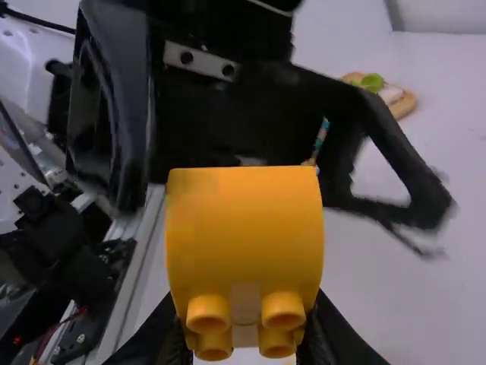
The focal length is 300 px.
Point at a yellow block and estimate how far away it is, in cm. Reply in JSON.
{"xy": [244, 229], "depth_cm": 6.3}
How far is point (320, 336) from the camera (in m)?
0.06
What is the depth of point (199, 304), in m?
0.06
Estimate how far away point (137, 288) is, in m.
0.45
